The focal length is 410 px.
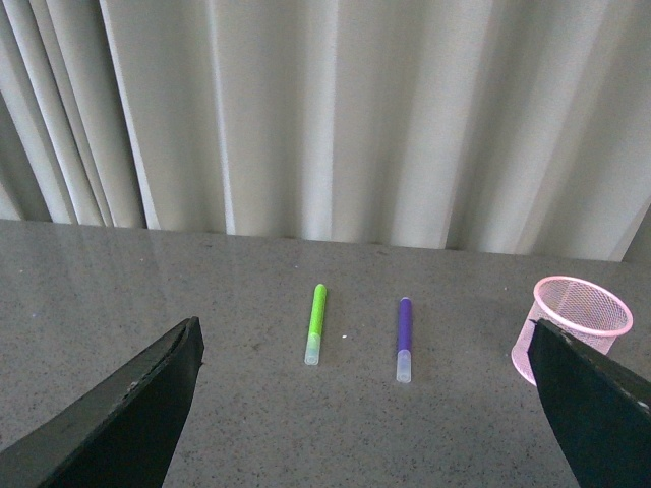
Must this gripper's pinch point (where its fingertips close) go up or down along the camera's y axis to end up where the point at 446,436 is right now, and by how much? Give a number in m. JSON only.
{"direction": "down", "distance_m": 0.153}

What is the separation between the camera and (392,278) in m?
0.600

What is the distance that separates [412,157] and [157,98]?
0.376 m

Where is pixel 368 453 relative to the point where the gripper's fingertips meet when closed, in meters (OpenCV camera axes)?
(0.029, 0.160, 0.257)

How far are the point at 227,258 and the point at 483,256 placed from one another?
0.414 meters

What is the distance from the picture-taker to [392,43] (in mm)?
527

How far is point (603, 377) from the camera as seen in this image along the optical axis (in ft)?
0.252

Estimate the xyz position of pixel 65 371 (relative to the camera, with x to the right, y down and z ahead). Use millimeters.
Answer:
(-273, 128, 422)

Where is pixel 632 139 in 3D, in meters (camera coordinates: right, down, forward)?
(0.442, -0.159, 0.580)

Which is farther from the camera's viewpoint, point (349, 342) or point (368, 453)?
point (349, 342)

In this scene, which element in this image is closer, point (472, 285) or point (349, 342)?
point (349, 342)

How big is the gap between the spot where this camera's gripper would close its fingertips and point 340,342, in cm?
38.6

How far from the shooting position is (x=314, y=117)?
57.6 cm

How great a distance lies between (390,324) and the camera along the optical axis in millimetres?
509

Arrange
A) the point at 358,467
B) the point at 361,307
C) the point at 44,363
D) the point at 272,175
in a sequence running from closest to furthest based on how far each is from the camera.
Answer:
the point at 358,467 < the point at 44,363 < the point at 361,307 < the point at 272,175

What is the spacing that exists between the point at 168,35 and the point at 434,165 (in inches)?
16.11

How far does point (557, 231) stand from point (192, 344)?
2.396 feet

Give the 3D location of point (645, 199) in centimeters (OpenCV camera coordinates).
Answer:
(48.5, -7.6, 61.0)

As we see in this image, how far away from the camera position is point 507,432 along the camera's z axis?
38.4 centimetres

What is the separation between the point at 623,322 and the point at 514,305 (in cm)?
16.7

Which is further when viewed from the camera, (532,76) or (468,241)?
(468,241)

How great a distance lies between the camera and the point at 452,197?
24.65 inches

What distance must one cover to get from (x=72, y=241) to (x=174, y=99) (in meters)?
0.285

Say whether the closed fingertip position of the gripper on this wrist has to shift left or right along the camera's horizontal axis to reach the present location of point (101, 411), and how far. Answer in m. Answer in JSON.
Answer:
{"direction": "left", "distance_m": 0.046}

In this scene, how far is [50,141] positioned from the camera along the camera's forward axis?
0.608 metres

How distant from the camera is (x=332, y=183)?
612 millimetres

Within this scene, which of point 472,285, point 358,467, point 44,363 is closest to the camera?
point 358,467
